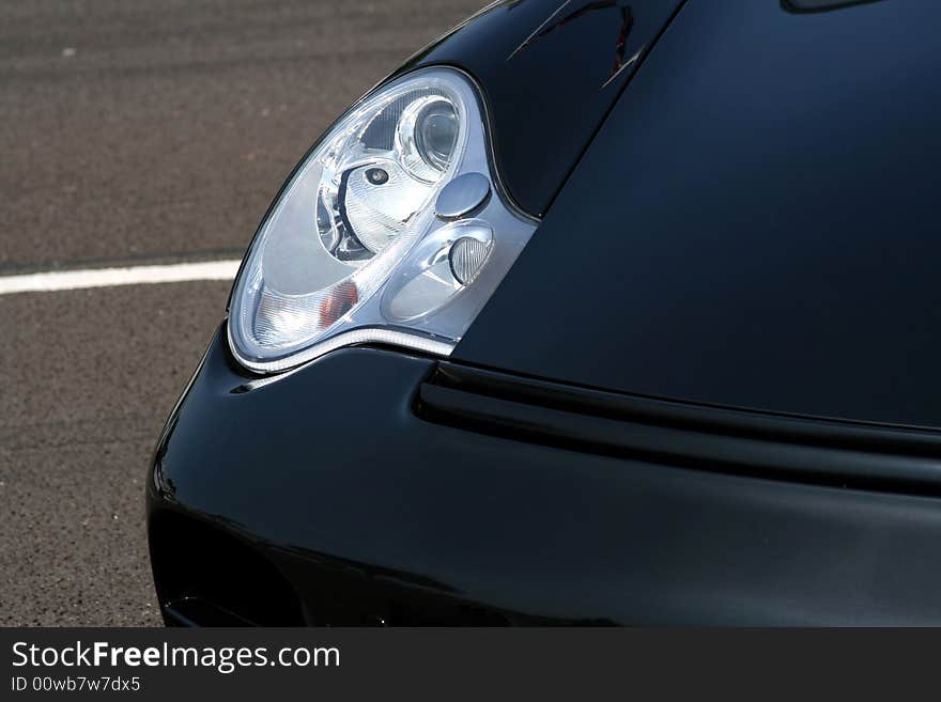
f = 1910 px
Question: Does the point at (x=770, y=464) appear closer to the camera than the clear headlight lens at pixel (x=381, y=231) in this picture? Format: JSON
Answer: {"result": true}

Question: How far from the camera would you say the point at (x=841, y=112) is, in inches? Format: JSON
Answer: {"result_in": 83.7}

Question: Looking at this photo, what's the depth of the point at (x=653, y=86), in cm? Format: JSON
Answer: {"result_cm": 220.0}

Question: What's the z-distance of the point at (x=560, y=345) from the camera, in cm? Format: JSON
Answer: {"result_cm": 201.4}

